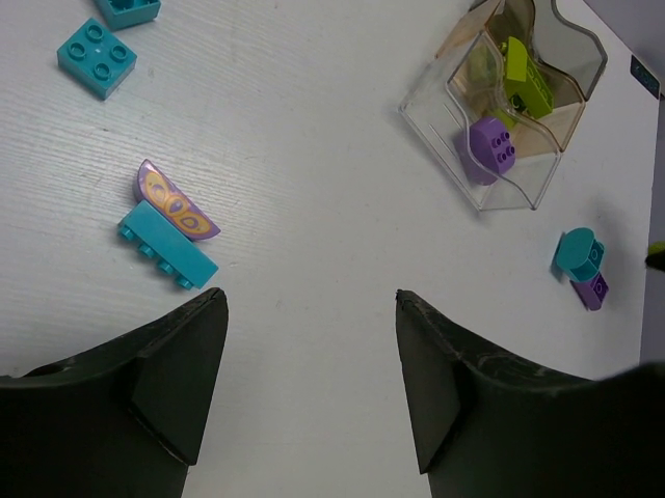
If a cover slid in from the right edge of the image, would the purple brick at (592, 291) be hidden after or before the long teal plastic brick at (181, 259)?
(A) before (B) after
A
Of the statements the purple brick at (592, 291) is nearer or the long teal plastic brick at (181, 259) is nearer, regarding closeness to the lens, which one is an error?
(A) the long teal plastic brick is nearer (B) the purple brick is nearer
B
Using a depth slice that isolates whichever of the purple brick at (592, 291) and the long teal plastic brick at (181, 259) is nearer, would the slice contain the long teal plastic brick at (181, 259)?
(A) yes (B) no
A
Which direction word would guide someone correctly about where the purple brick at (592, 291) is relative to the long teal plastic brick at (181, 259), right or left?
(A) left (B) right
B
